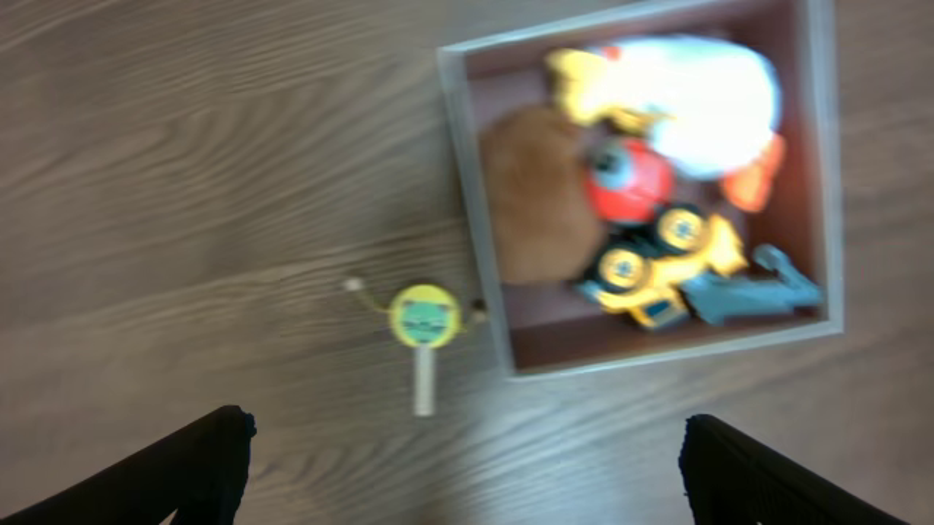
Trimming one side off the image so that the white duck plush located at <682, 88> stays in, which side goes, the left or right? Left.
Swinging the camera to the left, is the white duck plush located at <682, 88> lost from view later or earlier than the middle of the current shot? Earlier.
